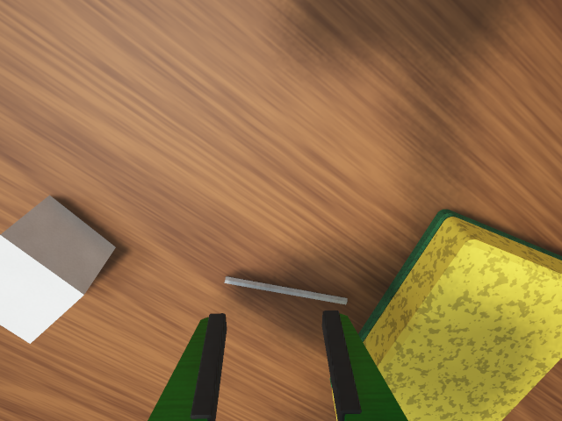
**Depth of the point at <184, 340> from the viewer?
(A) 27.0 cm
(B) 18.9 cm**
(B) 18.9 cm

**Compute the depth of the sponge at <467, 323> in camera coordinates.
(A) 62.5 cm
(B) 15.3 cm
(C) 30.9 cm**
(B) 15.3 cm

**How long would a straight line from the block at <46, 267> to the sponge at <467, 323> be?
(A) 15.0 cm
(B) 71.0 cm
(C) 32.7 cm**
(A) 15.0 cm

